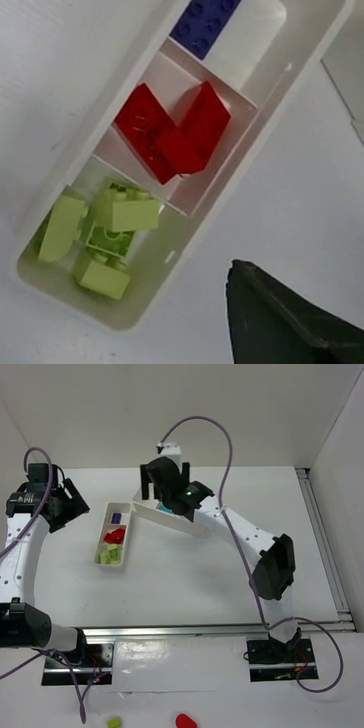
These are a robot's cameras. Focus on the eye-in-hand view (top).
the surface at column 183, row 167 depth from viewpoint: 13.6 in.
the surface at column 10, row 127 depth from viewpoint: 13.8 in.
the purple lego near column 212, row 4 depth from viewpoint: 14.9 in.
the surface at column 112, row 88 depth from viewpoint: 13.4 in.
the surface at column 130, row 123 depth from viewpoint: 13.9 in.
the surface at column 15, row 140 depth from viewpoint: 13.9 in.
